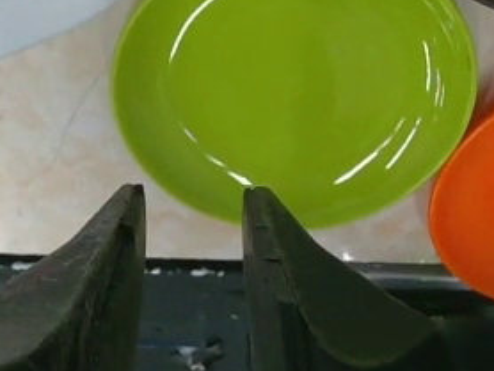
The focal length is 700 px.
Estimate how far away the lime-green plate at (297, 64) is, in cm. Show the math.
True span ≈ 14.7 cm
Edges: (115, 62), (475, 92)
Apparent span = √((475 − 115)² + (92 − 62)²) = 361 px
Depth = focal length × true span ÷ apparent span = 700 × 14.7 ÷ 361 = 28.5 cm
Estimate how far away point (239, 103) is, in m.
0.310
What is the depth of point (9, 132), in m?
0.332
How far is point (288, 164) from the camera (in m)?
0.326
